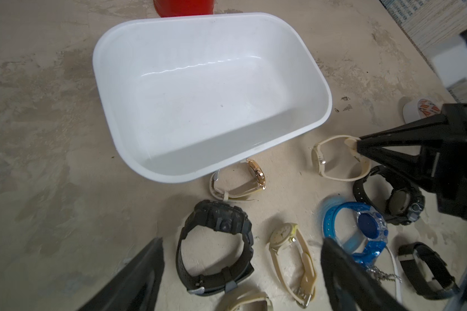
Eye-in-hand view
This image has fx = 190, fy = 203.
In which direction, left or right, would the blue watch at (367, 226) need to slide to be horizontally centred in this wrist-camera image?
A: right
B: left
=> B: left
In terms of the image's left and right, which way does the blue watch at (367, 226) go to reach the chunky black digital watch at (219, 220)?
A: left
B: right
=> A: left
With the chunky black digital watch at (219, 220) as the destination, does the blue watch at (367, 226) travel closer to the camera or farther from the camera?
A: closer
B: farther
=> A: closer
